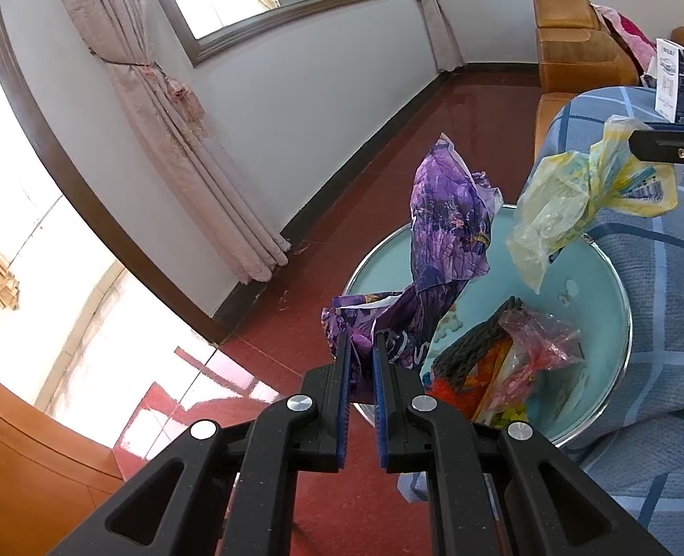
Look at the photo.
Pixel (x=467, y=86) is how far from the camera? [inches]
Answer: 78.2
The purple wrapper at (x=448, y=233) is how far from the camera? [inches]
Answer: 5.4
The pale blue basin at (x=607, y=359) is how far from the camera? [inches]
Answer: 6.1
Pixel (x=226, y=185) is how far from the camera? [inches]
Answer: 34.8
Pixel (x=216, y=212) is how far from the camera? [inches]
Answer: 35.1
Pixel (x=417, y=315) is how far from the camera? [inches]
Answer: 5.0
